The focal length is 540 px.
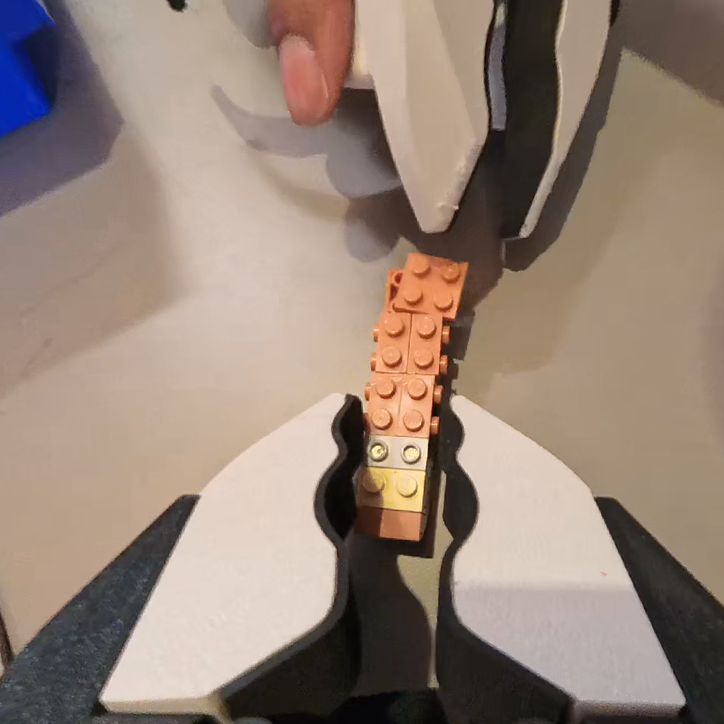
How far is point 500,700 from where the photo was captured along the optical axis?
0.060 m

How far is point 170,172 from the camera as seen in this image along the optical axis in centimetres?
19.8

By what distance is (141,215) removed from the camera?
0.633ft

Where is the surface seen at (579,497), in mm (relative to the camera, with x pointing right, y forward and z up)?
(38, 88, -24)

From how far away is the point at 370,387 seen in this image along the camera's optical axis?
0.135 metres

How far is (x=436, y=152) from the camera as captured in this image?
0.412 feet

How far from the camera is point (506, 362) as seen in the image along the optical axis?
0.154 m

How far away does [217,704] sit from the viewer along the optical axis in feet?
0.187

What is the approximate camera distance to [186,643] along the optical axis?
0.212 feet

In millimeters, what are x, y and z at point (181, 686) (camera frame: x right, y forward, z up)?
(-21, 59, -39)

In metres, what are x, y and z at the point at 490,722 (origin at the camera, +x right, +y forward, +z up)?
(0.017, 0.063, -0.048)

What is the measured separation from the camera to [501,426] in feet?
0.358
